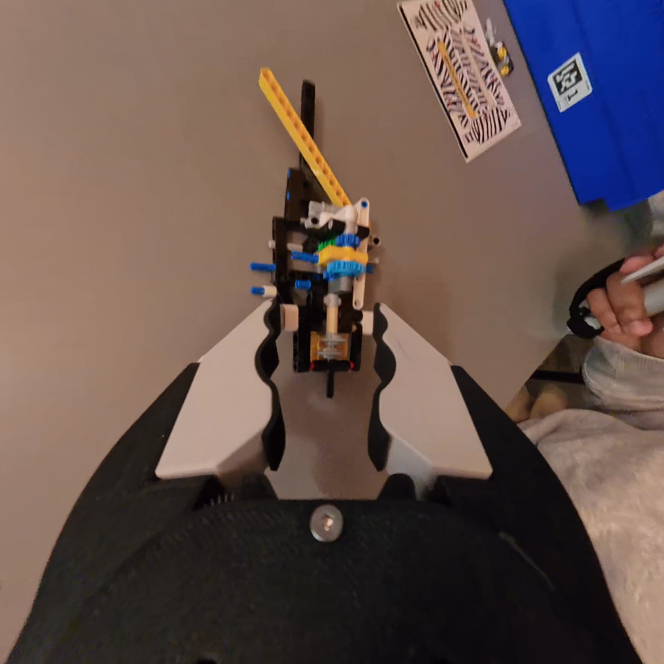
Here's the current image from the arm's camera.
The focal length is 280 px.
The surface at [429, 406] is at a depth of 78 mm.
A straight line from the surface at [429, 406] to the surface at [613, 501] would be 297 mm long.
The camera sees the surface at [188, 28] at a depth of 177 mm.
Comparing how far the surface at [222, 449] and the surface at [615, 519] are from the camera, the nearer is the surface at [222, 449].
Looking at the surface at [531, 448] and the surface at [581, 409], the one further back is the surface at [581, 409].
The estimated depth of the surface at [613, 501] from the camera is 240 mm.
